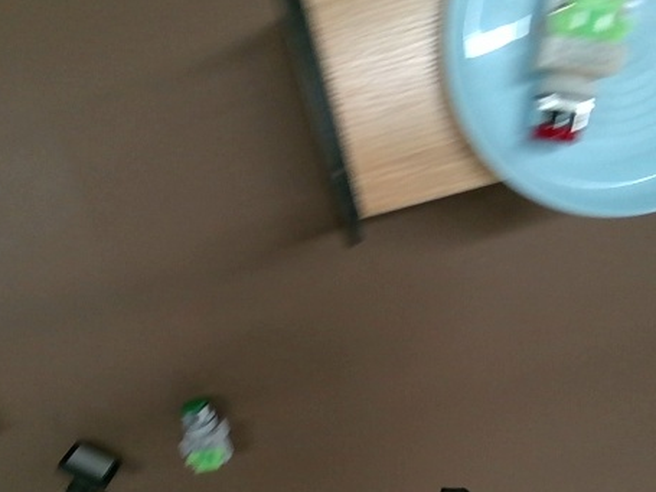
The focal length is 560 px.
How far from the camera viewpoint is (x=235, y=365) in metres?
0.52

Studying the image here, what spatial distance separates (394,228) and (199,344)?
0.21 meters

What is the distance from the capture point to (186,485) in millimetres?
545

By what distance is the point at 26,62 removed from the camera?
0.48 meters

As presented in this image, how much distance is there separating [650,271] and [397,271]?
0.711ft

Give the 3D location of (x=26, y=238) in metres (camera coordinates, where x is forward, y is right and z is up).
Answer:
(0.506, -0.277, 0.006)

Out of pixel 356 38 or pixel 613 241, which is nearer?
pixel 356 38

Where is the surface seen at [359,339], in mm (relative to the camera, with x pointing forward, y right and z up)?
(508, 29, -86)

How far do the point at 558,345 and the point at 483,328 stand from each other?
0.227ft

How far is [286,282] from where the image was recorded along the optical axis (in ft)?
1.65

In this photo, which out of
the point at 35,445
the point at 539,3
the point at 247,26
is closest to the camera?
the point at 539,3

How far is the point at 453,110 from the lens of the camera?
0.32 metres

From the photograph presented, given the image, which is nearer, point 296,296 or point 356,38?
point 356,38

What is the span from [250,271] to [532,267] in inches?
9.75

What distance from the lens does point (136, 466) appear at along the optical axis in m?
0.54

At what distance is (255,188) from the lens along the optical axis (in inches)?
19.20

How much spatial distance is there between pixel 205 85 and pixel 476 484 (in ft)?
1.45

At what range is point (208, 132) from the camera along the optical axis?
481 millimetres

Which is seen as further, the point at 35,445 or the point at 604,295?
the point at 35,445

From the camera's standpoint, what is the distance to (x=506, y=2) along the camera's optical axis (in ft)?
1.00

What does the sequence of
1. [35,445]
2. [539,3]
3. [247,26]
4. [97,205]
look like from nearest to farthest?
1. [539,3]
2. [247,26]
3. [97,205]
4. [35,445]

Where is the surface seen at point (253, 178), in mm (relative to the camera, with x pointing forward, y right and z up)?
(486, -65, 58)

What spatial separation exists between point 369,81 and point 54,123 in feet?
1.03
